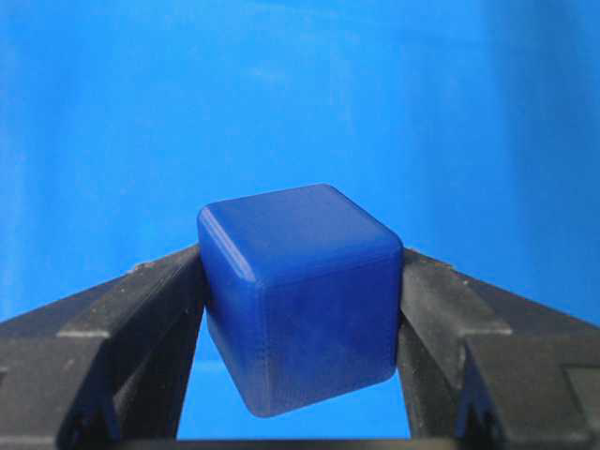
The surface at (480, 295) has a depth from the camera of 107 mm.
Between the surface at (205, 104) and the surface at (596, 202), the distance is 318 mm.
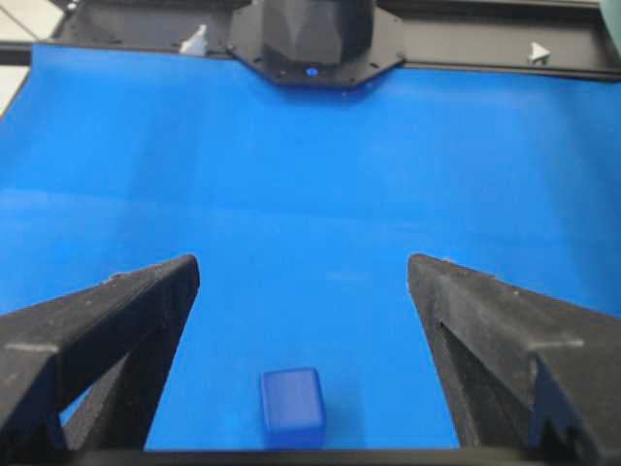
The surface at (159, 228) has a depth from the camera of 533 mm.
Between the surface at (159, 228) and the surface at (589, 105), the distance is 458 mm.
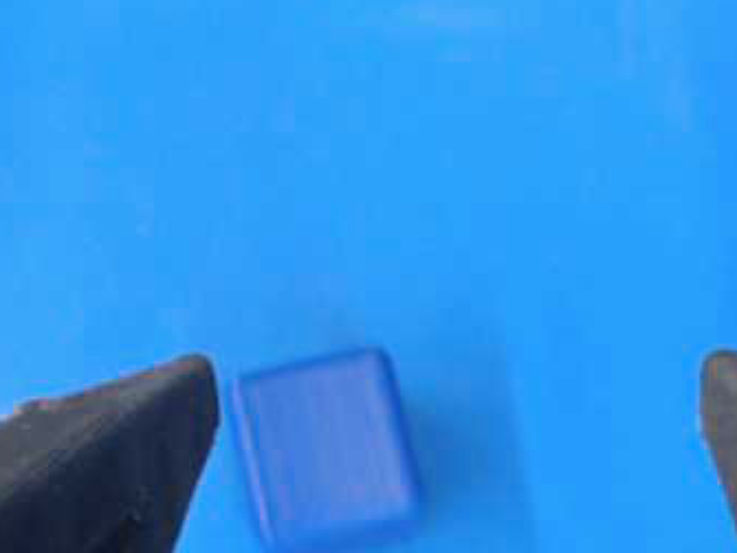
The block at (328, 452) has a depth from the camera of 323 mm.
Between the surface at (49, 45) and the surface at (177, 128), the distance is 43 mm.
